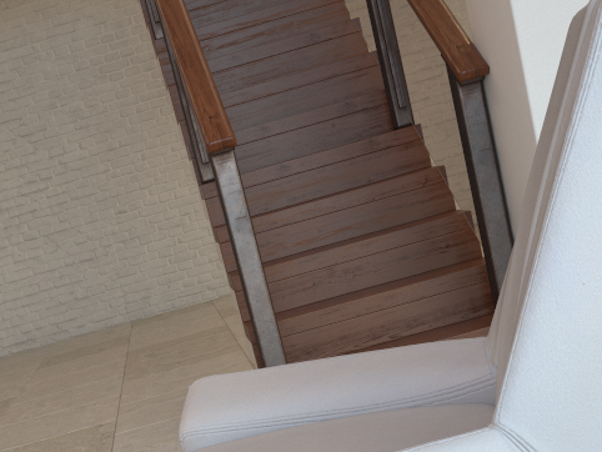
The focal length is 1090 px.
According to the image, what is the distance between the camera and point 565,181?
55.9 inches

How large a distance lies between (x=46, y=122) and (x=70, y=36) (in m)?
0.70

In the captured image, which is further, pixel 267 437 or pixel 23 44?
pixel 23 44

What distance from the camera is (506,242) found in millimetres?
4125

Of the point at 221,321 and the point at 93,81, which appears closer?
the point at 221,321

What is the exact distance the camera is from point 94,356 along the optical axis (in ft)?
24.9

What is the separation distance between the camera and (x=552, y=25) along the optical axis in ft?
12.2

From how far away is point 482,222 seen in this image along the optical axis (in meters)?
4.13

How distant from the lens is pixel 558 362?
1392 mm

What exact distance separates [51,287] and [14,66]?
70.8 inches

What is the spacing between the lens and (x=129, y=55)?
366 inches

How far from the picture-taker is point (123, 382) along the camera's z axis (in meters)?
6.05

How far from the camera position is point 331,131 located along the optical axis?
5.24 meters

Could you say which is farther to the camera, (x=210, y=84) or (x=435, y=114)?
(x=435, y=114)

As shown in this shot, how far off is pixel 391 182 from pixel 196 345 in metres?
2.43

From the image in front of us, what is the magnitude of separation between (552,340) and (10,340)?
8.33 m

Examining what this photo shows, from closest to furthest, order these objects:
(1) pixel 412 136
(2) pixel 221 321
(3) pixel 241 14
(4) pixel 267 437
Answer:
(4) pixel 267 437
(1) pixel 412 136
(3) pixel 241 14
(2) pixel 221 321

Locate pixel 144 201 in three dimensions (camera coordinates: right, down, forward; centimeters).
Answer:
(-132, -21, 934)

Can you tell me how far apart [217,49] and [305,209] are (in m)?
1.51

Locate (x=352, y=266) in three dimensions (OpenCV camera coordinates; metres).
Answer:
(0.21, 0.17, 4.50)

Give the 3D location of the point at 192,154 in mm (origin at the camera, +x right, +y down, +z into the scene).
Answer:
(-498, -322, 5157)

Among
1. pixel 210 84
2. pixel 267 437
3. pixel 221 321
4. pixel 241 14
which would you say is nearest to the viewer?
pixel 267 437

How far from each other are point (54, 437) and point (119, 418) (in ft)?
1.03
